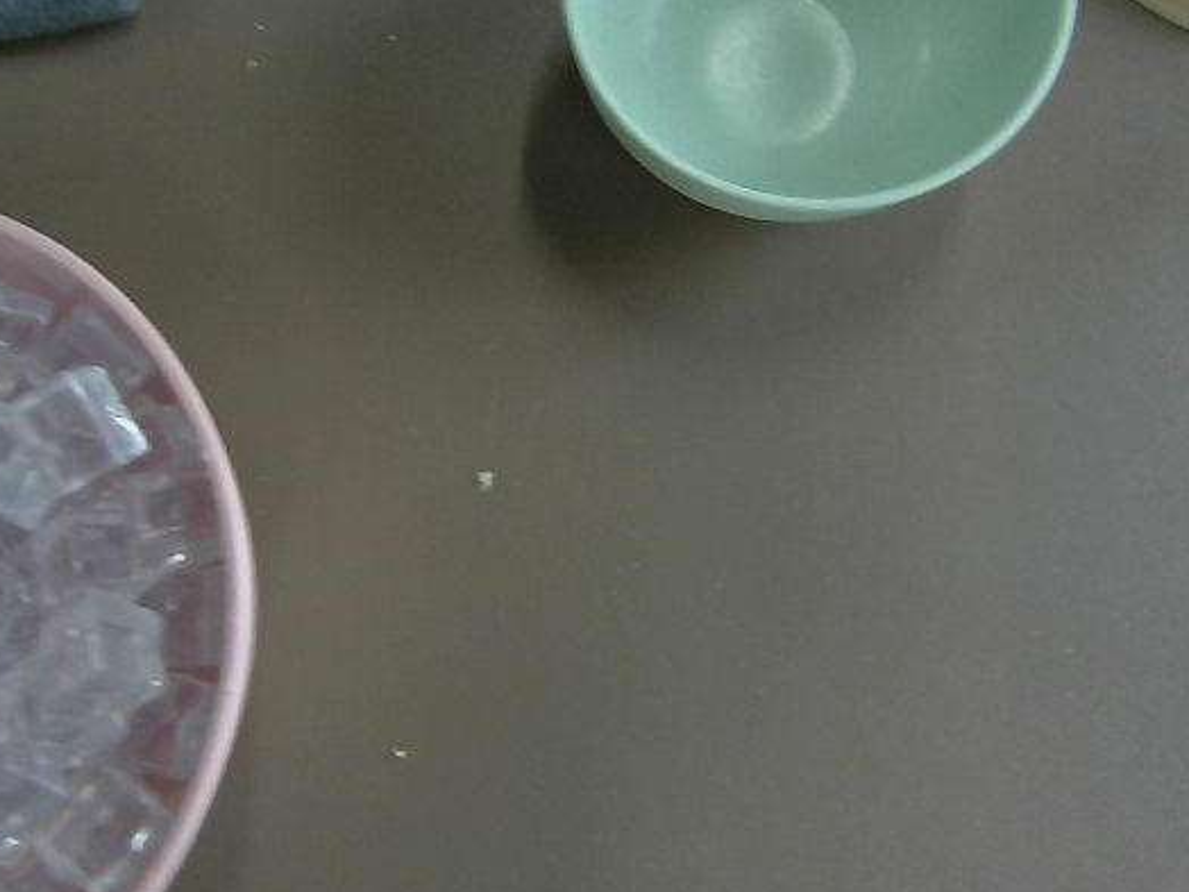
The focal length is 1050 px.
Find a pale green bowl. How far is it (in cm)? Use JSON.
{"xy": [813, 32], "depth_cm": 32.5}
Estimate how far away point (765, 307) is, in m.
0.322
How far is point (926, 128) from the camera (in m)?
0.301
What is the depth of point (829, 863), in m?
0.294
